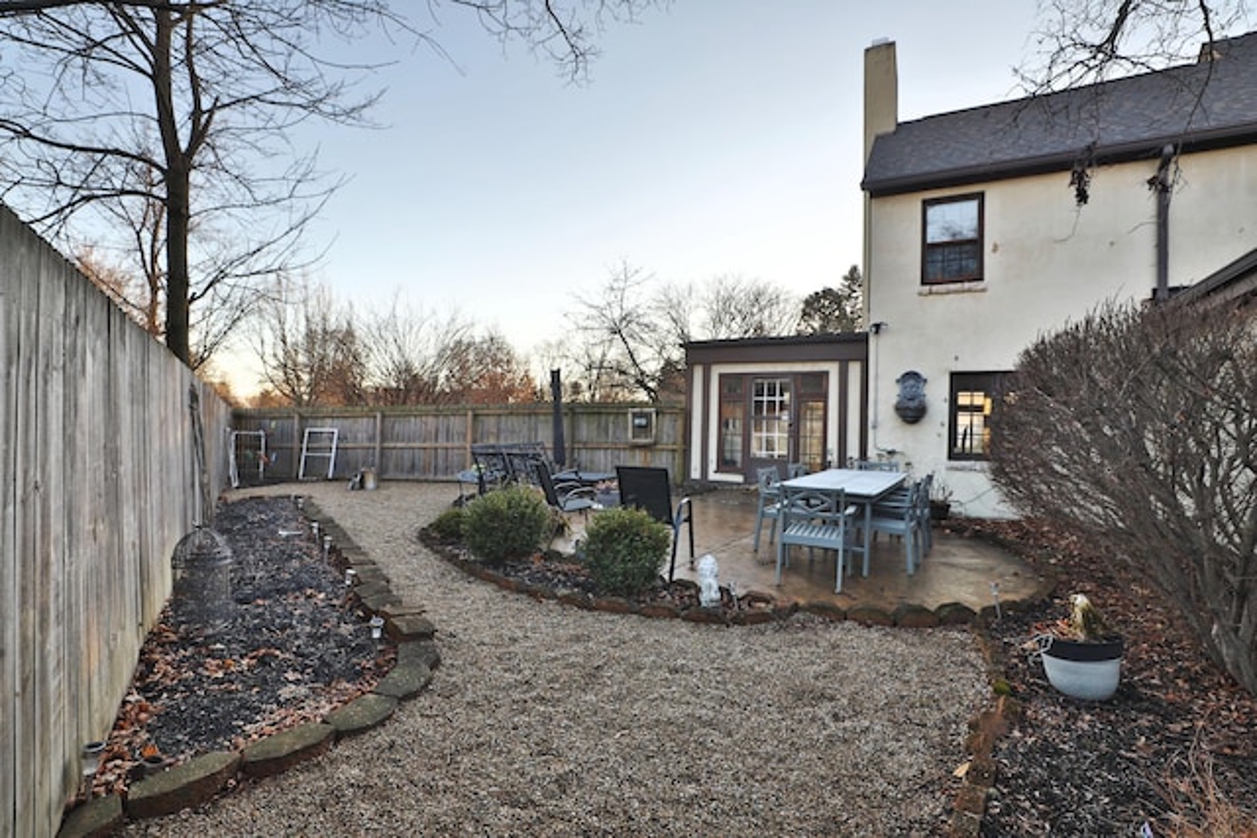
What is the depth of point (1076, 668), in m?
2.738
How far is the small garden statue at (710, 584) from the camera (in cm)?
405.5
